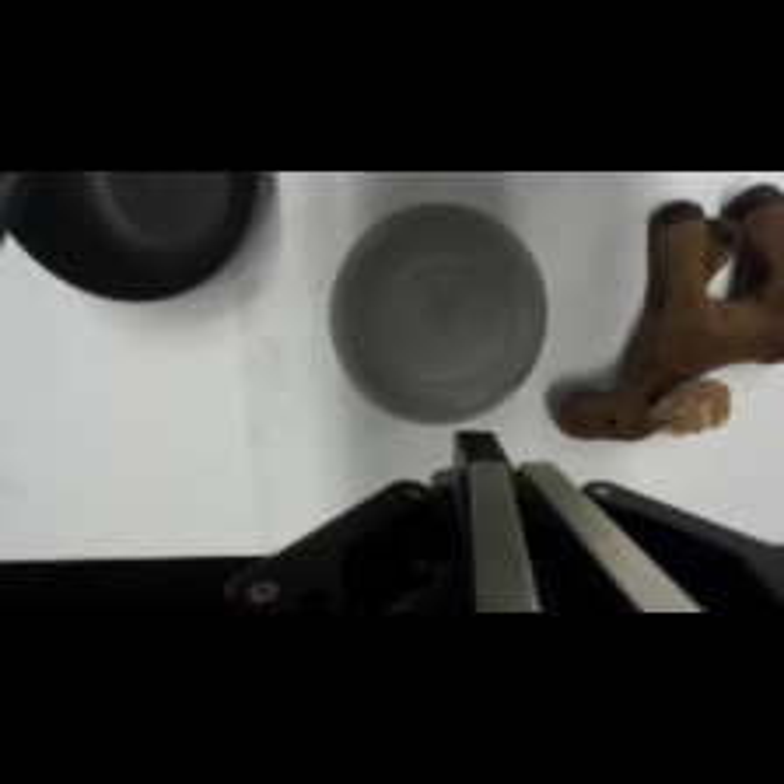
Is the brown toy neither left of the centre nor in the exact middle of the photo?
yes

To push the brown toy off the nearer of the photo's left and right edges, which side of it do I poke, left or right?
left

